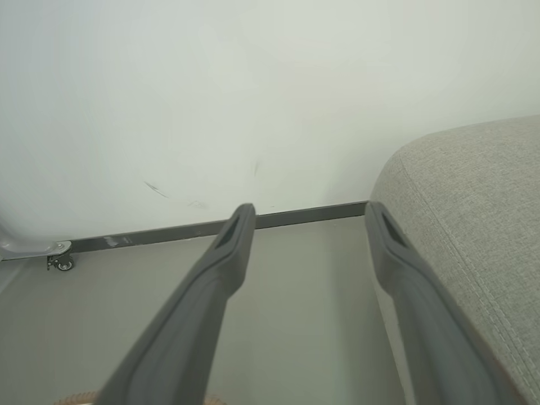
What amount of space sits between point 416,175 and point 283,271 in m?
0.429

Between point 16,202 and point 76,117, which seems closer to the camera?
point 76,117

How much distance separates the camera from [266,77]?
531mm

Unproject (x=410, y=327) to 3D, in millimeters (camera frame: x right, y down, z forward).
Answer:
(35, 31, 65)

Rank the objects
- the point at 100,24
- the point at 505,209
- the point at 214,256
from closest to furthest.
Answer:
the point at 214,256, the point at 505,209, the point at 100,24

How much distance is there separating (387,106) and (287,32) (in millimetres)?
243

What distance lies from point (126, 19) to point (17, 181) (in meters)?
0.507

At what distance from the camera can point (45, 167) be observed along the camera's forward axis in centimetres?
68.6

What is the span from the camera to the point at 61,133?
24.77 inches

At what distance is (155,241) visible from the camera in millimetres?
819

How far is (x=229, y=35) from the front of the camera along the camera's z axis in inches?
19.29

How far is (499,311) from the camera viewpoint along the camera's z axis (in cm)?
16.7

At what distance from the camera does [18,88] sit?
0.571m

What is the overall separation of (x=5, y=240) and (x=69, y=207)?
8.44 inches

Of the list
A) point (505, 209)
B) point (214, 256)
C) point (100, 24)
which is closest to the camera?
point (214, 256)

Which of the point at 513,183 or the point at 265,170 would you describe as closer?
the point at 513,183

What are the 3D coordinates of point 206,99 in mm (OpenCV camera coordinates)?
(-123, -205, 565)

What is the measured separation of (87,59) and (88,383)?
1.983ft

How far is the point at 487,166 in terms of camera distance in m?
0.240

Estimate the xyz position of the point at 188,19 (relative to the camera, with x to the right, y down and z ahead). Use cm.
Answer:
(-13.8, -31.1, 47.9)

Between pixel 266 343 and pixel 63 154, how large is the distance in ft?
2.000

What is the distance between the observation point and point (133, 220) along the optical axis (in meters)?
0.781

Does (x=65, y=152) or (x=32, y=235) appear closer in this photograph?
(x=65, y=152)
